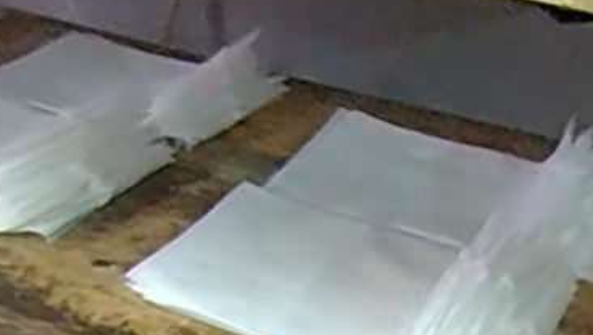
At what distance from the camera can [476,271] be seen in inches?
26.72

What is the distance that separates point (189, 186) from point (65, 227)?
125 mm

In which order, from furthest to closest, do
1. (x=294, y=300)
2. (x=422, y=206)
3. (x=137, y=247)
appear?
(x=422, y=206) → (x=137, y=247) → (x=294, y=300)

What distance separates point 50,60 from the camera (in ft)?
3.611

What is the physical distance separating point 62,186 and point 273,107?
29.2cm

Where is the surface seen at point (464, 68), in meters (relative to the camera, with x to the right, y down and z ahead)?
(0.181, -0.106, 1.113)

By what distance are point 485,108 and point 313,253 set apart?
1.448 feet

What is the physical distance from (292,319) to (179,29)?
62.8 cm

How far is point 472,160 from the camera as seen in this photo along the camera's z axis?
0.912 meters

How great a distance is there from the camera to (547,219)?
0.774 m

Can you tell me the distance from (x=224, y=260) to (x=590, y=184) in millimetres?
310

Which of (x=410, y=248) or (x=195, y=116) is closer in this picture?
(x=410, y=248)

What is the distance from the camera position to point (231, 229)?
2.539 feet

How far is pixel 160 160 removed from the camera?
88.8 cm

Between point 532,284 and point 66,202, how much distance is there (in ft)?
1.210

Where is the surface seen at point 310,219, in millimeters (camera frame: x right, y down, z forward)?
(11, 41, 796)

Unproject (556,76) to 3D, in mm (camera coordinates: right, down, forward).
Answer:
(279, -97, 1112)

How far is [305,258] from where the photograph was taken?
2.473 ft

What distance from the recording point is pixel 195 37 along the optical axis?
1268 mm

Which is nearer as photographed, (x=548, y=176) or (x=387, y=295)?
(x=387, y=295)

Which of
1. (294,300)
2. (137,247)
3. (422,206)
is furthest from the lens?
(422,206)

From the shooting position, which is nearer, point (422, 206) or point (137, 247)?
point (137, 247)

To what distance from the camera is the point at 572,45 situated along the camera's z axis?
1095 mm
